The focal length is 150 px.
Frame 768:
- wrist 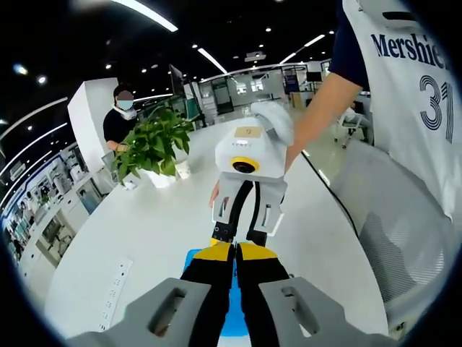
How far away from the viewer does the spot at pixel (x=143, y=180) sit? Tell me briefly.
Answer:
Close to 80.4cm.
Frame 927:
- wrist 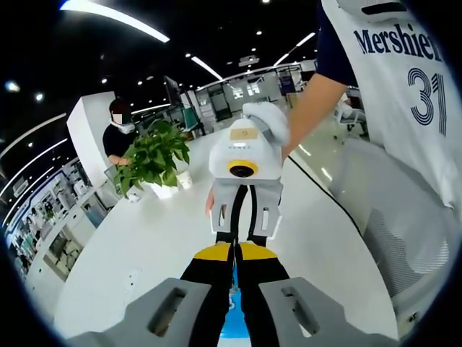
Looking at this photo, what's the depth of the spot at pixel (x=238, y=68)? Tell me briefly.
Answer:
461.1cm from the camera.
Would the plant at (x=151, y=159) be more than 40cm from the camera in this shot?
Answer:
Yes
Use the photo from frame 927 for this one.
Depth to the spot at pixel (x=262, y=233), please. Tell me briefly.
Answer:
15.5cm.
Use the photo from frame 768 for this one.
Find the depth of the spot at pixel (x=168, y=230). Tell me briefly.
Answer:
Approximately 40.3cm.
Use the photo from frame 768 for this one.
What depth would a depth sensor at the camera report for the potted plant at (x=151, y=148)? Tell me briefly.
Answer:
Maybe 51.9cm.
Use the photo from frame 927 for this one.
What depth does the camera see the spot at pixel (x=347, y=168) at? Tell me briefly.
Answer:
Approximately 32.3cm.
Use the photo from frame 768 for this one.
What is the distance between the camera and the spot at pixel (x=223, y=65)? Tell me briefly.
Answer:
Close to 443.8cm.
